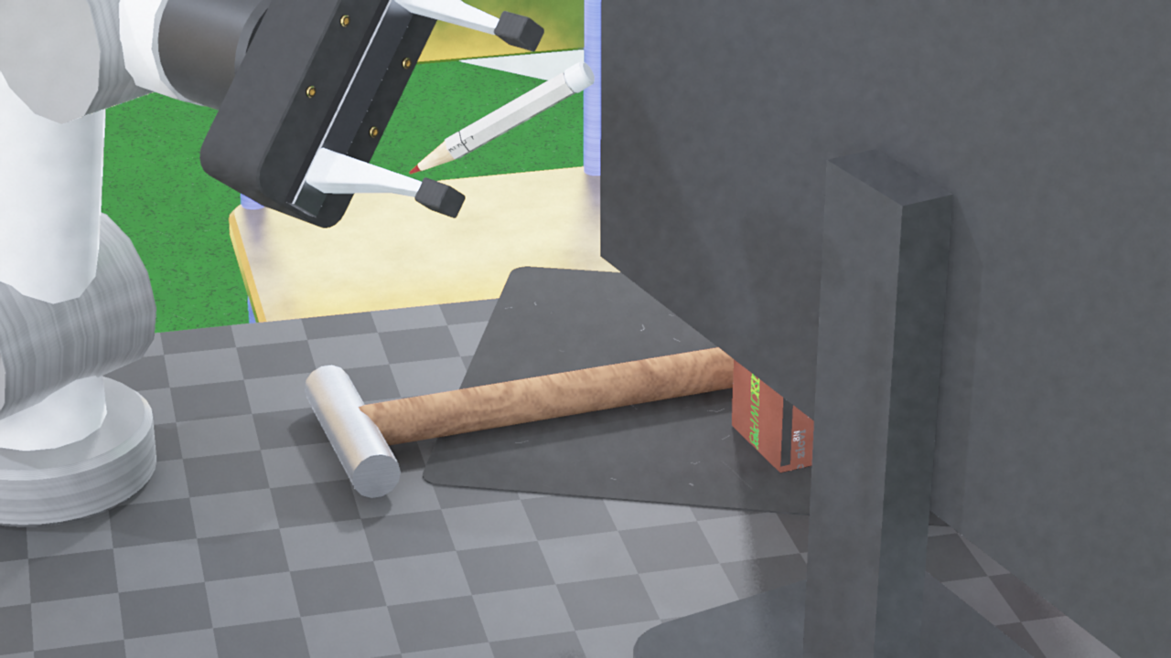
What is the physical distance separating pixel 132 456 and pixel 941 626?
1.448ft

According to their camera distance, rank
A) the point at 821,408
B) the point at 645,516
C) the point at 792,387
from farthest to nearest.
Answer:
the point at 645,516
the point at 792,387
the point at 821,408

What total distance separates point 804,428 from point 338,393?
26.2 centimetres

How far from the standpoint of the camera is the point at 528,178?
267.1cm

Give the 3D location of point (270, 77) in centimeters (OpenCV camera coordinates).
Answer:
(-13.5, -10.8, 104.2)

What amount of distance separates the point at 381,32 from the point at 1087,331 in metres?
0.331

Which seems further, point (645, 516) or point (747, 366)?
point (645, 516)

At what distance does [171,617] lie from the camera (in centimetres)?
121.3

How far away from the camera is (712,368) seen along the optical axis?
1.408 m

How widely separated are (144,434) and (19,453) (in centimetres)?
6.7

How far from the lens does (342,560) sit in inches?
49.62

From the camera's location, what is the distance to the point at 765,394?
1.338m

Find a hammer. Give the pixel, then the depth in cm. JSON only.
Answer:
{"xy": [492, 407], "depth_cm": 136.8}

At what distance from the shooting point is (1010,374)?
97.9 cm

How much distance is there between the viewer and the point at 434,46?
2579 millimetres

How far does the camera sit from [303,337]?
1490 millimetres

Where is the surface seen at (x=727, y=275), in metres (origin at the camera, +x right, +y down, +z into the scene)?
(0.069, -0.026, 1.170)

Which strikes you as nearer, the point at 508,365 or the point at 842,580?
the point at 842,580
